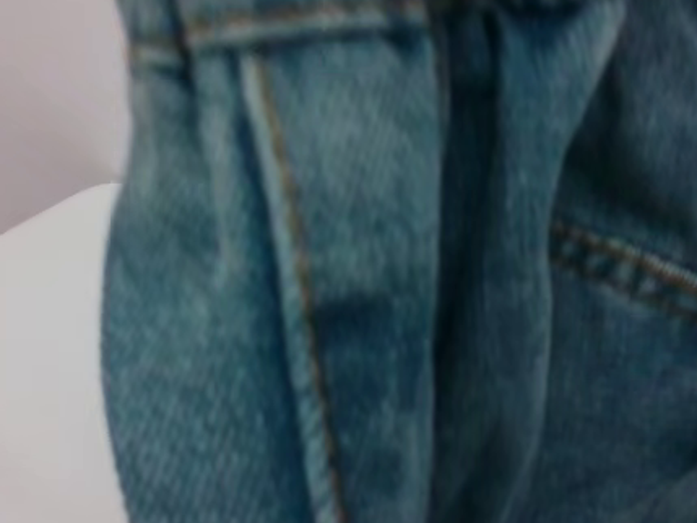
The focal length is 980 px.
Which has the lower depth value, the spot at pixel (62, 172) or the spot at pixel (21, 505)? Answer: The spot at pixel (21, 505).
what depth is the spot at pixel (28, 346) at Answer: 0.505 m.
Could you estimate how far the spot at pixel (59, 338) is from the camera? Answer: 0.506 m.
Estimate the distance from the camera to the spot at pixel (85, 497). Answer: 0.387 m.
